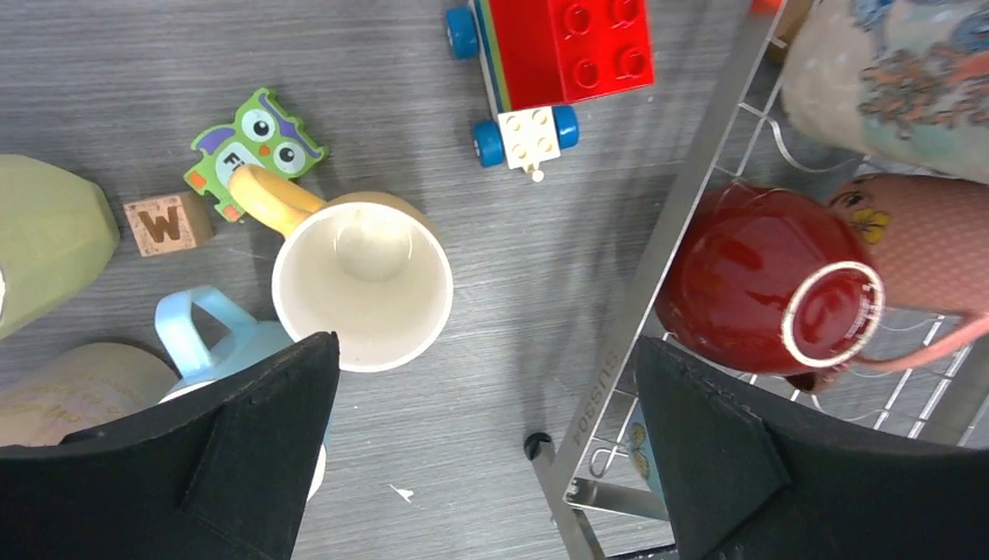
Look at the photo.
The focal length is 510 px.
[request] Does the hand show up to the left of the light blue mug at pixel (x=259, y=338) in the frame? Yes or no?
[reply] No.
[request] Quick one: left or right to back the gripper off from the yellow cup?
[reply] Right.
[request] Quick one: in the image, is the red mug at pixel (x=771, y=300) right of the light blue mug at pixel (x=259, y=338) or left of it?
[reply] Right.
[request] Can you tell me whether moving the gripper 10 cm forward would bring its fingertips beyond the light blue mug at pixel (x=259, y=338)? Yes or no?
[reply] Yes.
